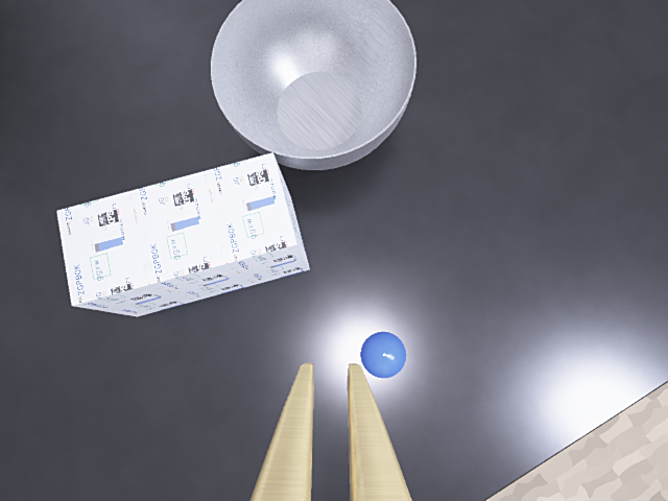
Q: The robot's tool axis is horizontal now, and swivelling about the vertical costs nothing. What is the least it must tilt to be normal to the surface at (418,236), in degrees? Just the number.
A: 90
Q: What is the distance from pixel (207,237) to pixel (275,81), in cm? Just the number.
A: 22.2
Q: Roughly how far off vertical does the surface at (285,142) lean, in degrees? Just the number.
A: 51
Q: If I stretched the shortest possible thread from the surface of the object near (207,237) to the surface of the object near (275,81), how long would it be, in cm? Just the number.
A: 0.8
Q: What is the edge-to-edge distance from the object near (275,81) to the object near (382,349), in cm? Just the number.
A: 15.8
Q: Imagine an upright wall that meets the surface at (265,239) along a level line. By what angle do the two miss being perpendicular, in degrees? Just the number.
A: 0
